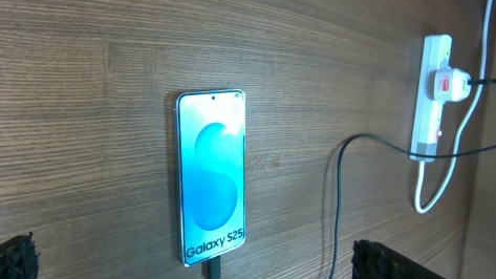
Where along the depth axis is the socket seen at (426, 134), counting from the camera (cm)? 54.9 cm
Determine the length of the phone seen at (209, 110). Answer in cm. 14.4 cm
